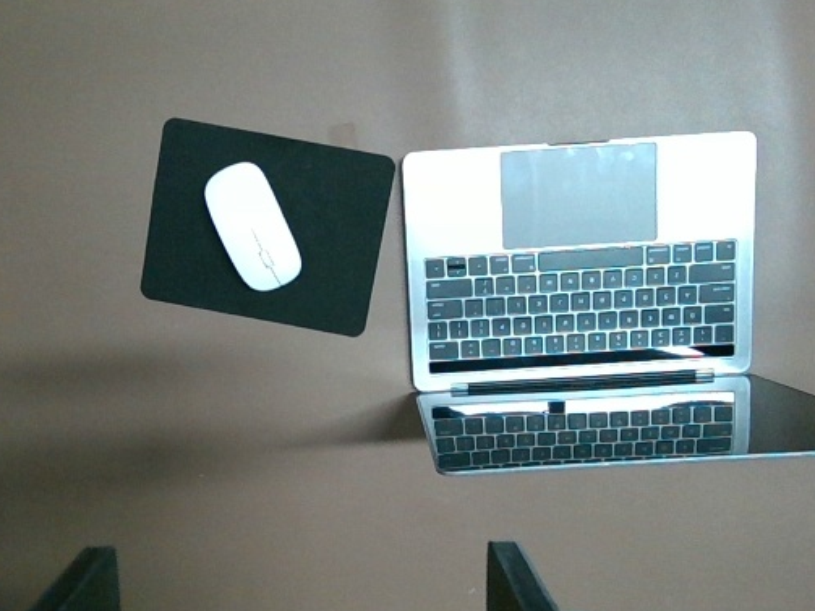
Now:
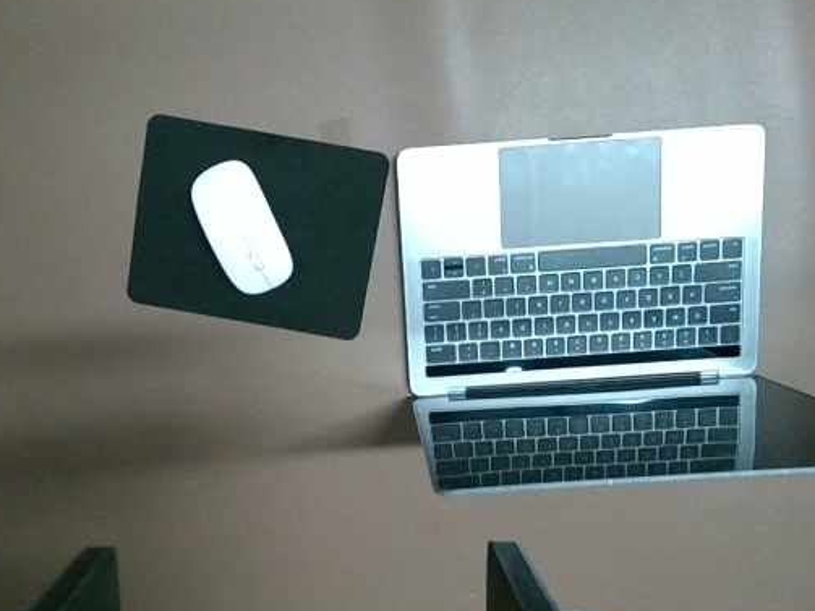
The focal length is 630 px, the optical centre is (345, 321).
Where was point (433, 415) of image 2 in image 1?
[436, 410]
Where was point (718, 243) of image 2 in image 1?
[712, 246]
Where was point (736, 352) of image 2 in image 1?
[730, 351]
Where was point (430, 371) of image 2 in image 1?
[433, 368]
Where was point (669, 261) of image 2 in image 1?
[665, 262]
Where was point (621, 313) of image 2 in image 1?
[618, 312]
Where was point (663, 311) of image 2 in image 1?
[659, 311]
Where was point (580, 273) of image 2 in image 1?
[579, 273]
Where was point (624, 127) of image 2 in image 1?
[621, 133]
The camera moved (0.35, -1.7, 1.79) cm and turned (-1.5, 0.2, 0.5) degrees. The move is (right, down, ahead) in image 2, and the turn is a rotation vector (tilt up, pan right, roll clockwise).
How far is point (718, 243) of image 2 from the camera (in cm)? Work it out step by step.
In image 1: (712, 246)
Lens distortion: small
Without the rotation = (712, 246) rotated by (1.5, -0.2, -0.5) degrees = (710, 226)
Parallax in y = 226 - 243 = -17 px
Pixels from centre = 226 - 321 = -95 px
Depth = (focal length * move down - pixels from centre * move ahead) / parallax = (630 * (-1.7) - (-95) * 1.79) / (-17) = (-1071 - (-170.05)) / (-17) = -900.95 / (-17) = 53.0 cm
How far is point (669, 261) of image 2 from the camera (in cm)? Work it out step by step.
In image 1: (665, 262)
Lens distortion: small
Without the rotation = (665, 262) rotated by (1.5, -0.2, -0.5) degrees = (663, 243)
Parallax in y = 243 - 261 = -18 px
Pixels from centre = 243 - 321 = -78 px
Depth = (focal length * move down - pixels from centre * move ahead) / parallax = (630 * (-1.7) - (-78) * 1.79) / (-18) = (-1071 - (-139.62)) / (-18) = -931.38 / (-18) = 51.7 cm
